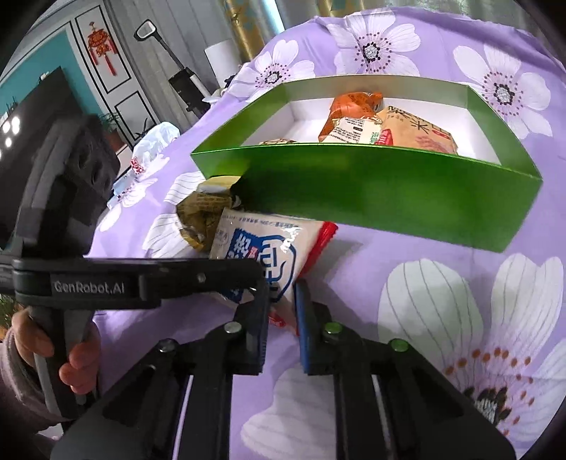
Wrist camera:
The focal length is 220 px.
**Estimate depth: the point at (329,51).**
37.9 cm

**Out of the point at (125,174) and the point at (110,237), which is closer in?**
The point at (110,237)

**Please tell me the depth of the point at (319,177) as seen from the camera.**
13.5 cm

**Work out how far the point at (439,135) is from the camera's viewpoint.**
12.4 cm

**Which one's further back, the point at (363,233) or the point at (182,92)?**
The point at (182,92)

